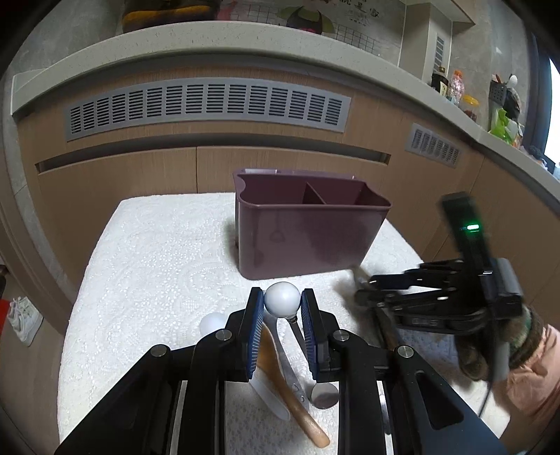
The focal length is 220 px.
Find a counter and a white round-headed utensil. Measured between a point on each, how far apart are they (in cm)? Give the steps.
Counter: pixel (147, 273), depth: about 23.1 cm
White round-headed utensil: pixel (282, 298), depth: about 11.5 cm
Difference across the image: about 16.9 cm
Depth difference = 23.1 - 11.5 = 11.6 cm
Straight-line distance = sqrt(difference across the image^2 + depth difference^2) = sqrt(16.9^2 + 11.6^2) = 20.5 cm
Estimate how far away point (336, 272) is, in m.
0.288
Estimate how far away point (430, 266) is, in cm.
21.3
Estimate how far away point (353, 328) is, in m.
0.217
